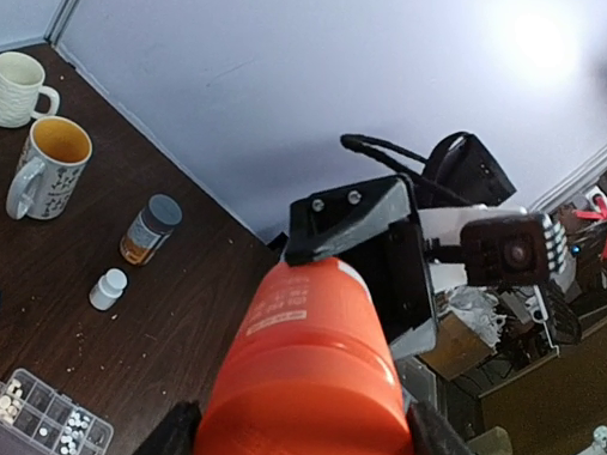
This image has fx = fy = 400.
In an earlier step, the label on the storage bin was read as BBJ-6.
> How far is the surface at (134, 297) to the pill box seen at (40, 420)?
228 millimetres
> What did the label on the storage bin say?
BBJ-6
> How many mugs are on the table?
Two mugs
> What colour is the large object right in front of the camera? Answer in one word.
Orange
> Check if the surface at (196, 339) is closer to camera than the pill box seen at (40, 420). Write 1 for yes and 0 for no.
0
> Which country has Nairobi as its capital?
Kenya
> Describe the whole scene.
A dark wooden table stands against a pale wall, seen at a tilt, with drinkware, small containers and a compartment tray of little white items on it. A large bottle-like object fills the near view, and a black and silver robot arm or mechanical device is behind it. Clutter, including a cardboard box, is visible in the background on the right.
